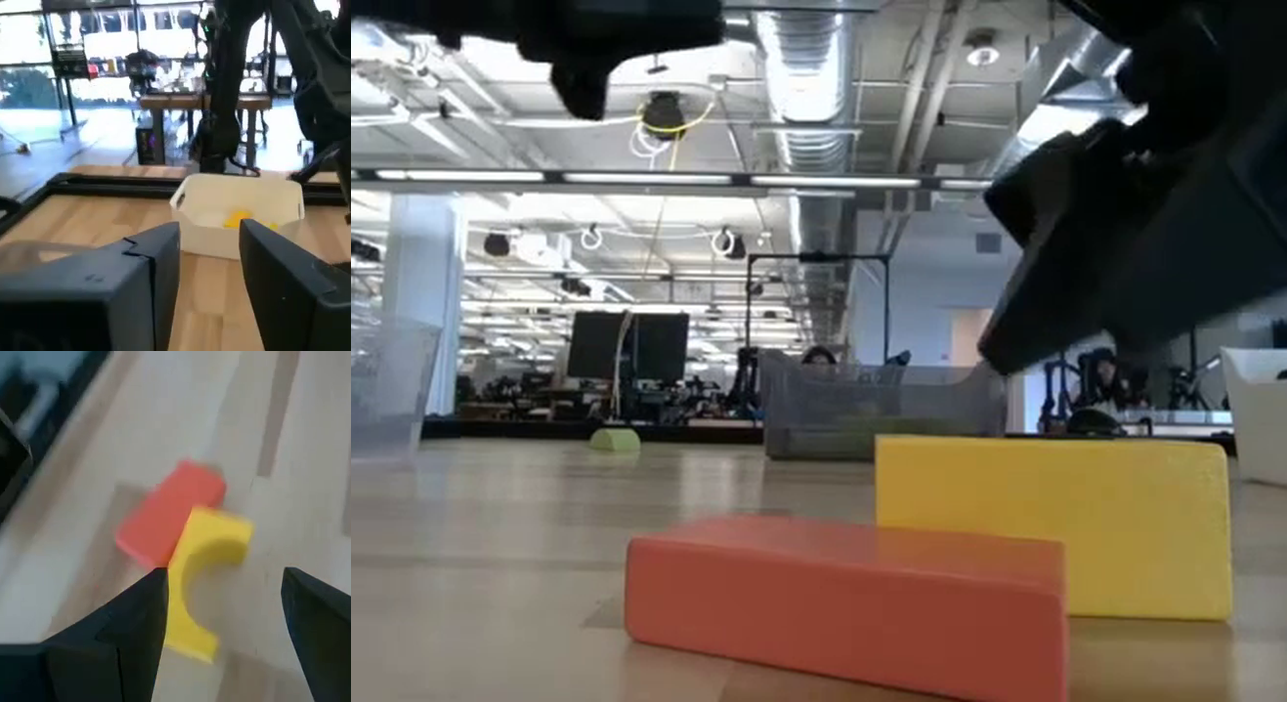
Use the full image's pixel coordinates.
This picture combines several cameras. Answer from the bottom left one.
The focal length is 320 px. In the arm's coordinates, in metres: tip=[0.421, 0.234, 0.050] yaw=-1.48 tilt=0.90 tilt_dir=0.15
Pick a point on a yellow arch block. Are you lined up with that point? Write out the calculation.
Yellow arch block: pixel (206, 560)
Spot straight below the gripper: (224, 619)
Error right in the picture: about -0.008 m
Error up in the picture: about 0.027 m
Picture right, in the arm's axes = (cos(yaw), sin(yaw)) = (cos(-1.48), sin(-1.48)) = (0.091, -0.996)
Picture up, in the arm's axes = (-sin(yaw), cos(yaw)) = (0.996, 0.091)
Move = error right * picture right + error up * picture up = -0.008 * (0.091, -0.996) + 0.027 * (0.996, 0.091) = (0.026, 0.010) m
Target = tip + move = (0.421, 0.234) + (0.026, 0.010) = (0.447, 0.244) m
Length of the move = sqrt(0.026^2 + 0.010^2) = 0.028 m
Lined up (within 0.02 m)? 0.028 >= 0.02, so no
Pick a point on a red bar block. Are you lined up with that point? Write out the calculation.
Red bar block: pixel (168, 512)
Spot straight below the gripper: (224, 619)
Error right in the picture: about -0.027 m
Error up in the picture: about 0.050 m
Picture right, in the arm's axes = (cos(yaw), sin(yaw)) = (cos(-1.48), sin(-1.48)) = (0.091, -0.996)
Picture up, in the arm's axes = (-sin(yaw), cos(yaw)) = (0.996, 0.091)
Move = error right * picture right + error up * picture up = -0.027 * (0.091, -0.996) + 0.050 * (0.996, 0.091) = (0.047, 0.031) m
Target = tip + move = (0.421, 0.234) + (0.047, 0.031) = (0.468, 0.265) m
Length of the move = sqrt(0.047^2 + 0.031^2) = 0.056 m
Lined up (within 0.02 m)? 0.056 >= 0.02, so no
